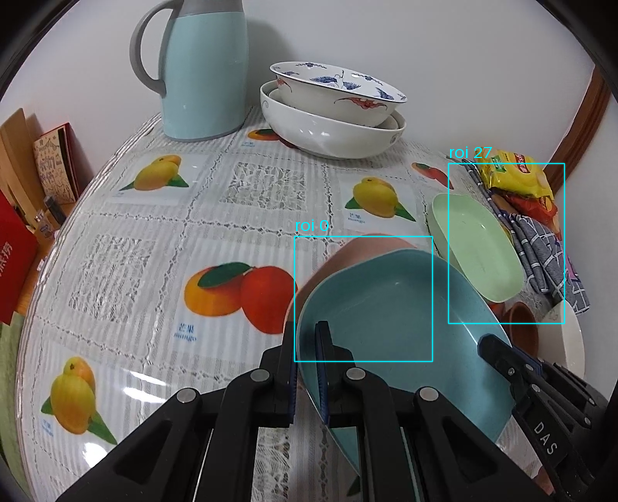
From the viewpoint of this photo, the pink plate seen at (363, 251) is 173 millimetres away.
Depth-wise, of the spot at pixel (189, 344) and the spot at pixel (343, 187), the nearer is the spot at pixel (189, 344).
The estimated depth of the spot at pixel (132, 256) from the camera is 160 millimetres.
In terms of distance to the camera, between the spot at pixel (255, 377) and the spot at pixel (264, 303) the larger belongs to the spot at pixel (264, 303).
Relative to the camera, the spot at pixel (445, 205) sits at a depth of 251 millimetres.
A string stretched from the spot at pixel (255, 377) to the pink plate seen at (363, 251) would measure 126 millimetres.
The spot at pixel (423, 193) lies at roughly 275 millimetres from the camera.
